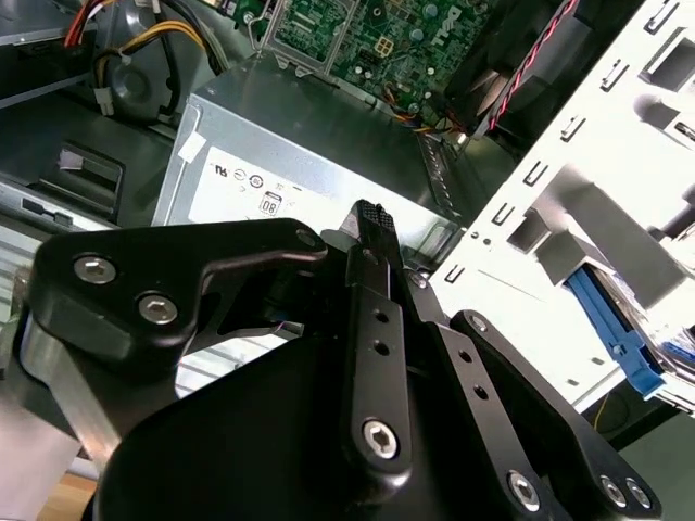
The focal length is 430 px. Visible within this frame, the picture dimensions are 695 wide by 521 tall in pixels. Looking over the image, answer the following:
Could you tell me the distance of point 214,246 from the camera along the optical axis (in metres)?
0.09

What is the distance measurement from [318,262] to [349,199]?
0.342 feet

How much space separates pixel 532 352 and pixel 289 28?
0.40 m

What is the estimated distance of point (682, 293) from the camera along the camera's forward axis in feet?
0.81

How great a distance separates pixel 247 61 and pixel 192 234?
0.21 m

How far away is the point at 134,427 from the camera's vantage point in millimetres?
63

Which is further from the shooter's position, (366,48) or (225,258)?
(366,48)

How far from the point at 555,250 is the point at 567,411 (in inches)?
12.70

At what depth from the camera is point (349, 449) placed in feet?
0.20

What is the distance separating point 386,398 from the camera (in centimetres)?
7.2

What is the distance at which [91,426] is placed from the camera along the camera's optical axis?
0.07 m

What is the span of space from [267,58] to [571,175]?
25.9 centimetres

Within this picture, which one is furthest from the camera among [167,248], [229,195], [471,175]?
[471,175]

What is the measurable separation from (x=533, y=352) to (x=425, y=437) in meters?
0.45

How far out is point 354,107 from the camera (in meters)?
0.29

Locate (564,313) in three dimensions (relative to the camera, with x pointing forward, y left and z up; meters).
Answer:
(0.442, -0.225, -0.057)

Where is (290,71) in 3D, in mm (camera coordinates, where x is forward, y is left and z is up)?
(289, 38, 127)

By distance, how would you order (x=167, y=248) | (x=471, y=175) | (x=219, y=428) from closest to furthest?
(x=219, y=428), (x=167, y=248), (x=471, y=175)

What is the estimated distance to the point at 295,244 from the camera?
0.11 m

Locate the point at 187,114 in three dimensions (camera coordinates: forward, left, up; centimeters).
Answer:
(19.1, 7.1, 6.4)

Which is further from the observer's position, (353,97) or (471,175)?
(353,97)

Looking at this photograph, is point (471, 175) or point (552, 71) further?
point (471, 175)

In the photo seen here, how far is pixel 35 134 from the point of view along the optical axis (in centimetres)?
28.4
